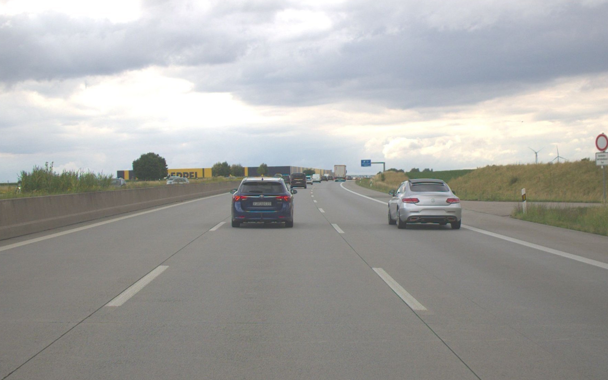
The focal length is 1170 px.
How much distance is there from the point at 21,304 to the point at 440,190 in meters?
19.2

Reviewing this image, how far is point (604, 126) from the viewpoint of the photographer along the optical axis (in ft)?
166

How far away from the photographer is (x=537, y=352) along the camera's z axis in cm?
1031

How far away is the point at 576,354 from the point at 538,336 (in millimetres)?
1228

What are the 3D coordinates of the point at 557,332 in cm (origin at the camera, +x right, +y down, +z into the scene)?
(250, 141, 1163)

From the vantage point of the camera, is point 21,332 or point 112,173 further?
point 112,173

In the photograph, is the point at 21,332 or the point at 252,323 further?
the point at 252,323

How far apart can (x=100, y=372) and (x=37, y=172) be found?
3106cm

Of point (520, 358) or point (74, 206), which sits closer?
point (520, 358)

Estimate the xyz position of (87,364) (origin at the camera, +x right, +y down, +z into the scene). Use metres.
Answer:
(-1.75, 1.40, 9.46)

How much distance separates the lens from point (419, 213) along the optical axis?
1237 inches

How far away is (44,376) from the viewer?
899 cm

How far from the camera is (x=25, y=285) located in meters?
16.0

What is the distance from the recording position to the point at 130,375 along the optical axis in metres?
8.98

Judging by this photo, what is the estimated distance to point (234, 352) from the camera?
10165mm

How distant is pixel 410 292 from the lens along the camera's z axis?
1542 cm

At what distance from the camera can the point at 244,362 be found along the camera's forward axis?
9602 mm

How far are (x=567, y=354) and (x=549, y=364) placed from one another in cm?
58

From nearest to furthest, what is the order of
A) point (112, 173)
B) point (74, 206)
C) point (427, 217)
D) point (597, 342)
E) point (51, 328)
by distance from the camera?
1. point (597, 342)
2. point (51, 328)
3. point (427, 217)
4. point (74, 206)
5. point (112, 173)

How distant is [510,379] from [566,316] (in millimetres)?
4139

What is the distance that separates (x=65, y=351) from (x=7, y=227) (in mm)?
16918

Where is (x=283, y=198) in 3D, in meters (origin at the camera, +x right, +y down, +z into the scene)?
(-0.56, 0.22, 31.41)

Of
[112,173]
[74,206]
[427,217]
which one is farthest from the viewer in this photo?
[112,173]
